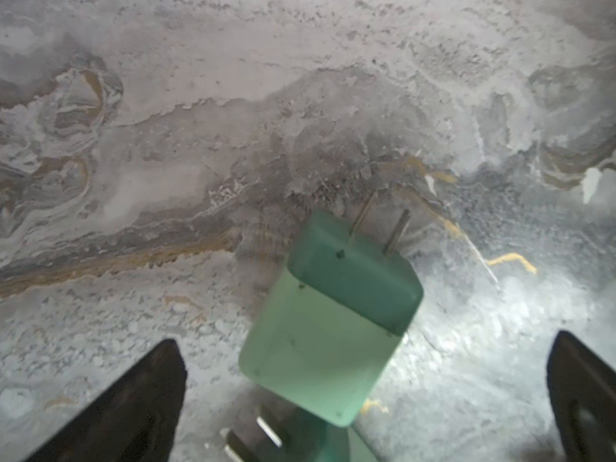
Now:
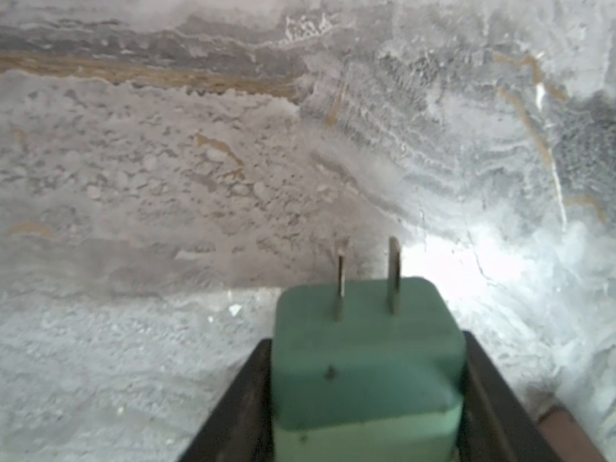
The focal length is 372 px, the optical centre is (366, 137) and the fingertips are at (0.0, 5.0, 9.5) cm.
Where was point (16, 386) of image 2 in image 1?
out of view
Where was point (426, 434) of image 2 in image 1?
out of view
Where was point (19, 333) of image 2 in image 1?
out of view
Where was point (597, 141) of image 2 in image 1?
[499, 204]
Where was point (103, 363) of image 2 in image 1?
out of view
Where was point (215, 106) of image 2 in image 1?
[172, 271]
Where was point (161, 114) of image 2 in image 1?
[134, 288]
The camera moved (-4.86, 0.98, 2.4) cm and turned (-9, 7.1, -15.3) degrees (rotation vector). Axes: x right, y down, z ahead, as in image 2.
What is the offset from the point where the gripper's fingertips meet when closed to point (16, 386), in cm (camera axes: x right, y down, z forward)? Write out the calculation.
In image 1: out of view, so can't triangulate
Depth by eye ≈ 10.5 cm
Right of the camera ≈ -9.9 cm
Down from the camera ≈ 6.6 cm
Offset = (right, down, depth) - fingertips = (-9.9, 6.6, 10.5) - (0.0, 5.0, 9.5) = (-9.9, 1.6, 1.0) cm
Would closing now pinch that exact spot? no
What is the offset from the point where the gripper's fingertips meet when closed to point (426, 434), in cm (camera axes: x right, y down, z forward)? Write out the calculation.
In image 1: out of view, so can't triangulate
Depth by eye ≈ 7.6 cm
Right of the camera ≈ 1.3 cm
Down from the camera ≈ 5.7 cm
Offset = (right, down, depth) - fingertips = (1.3, 5.7, 7.6) - (0.0, 5.0, 9.5) = (1.3, 0.7, -1.9) cm
Would closing now pinch that exact spot? yes
